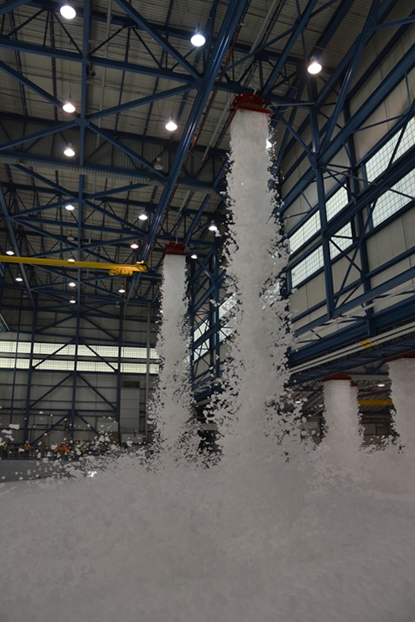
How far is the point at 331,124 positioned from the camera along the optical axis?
15492mm

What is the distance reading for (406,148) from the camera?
14141mm

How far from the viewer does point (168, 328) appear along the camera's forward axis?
921 inches

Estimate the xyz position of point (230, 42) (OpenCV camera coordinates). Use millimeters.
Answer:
(668, -7898, 13320)

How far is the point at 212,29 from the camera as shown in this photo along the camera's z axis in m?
15.3

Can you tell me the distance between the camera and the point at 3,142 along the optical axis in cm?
1973

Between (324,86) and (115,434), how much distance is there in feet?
103

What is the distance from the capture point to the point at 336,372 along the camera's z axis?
21234 mm

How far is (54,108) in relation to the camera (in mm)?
20375

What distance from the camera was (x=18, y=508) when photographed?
38.3 ft

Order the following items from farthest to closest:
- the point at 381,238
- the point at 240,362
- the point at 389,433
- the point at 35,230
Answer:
the point at 389,433 > the point at 35,230 > the point at 381,238 > the point at 240,362

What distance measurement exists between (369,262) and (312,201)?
5.12 meters

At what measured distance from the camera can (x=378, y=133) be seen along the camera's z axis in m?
15.4

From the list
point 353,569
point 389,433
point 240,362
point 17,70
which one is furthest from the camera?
point 389,433

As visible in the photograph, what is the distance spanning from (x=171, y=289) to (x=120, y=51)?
1122 centimetres

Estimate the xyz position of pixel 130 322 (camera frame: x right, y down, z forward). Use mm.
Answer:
(-7362, 1119, 43156)

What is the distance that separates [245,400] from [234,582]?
18.4ft

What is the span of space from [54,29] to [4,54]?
8.09 feet

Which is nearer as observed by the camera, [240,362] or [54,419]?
[240,362]

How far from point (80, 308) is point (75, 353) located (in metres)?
4.31

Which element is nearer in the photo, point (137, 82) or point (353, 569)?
point (353, 569)

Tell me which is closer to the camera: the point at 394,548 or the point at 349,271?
the point at 394,548

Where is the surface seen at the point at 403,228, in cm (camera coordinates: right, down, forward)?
(611, -256, 1410)
